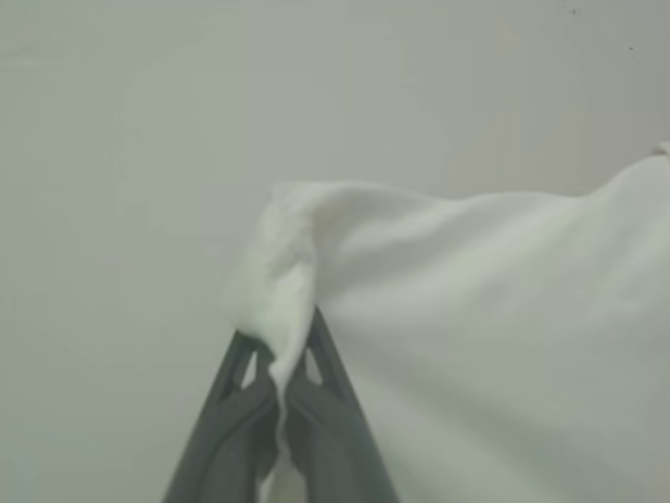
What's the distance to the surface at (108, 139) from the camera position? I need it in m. 0.305 meters.
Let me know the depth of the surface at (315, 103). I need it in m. 0.307 meters.
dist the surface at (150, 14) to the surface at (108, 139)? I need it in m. 0.073 meters.
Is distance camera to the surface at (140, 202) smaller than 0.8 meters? Yes.
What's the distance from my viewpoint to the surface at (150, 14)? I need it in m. 0.297 meters.
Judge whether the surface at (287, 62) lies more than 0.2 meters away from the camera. Yes.
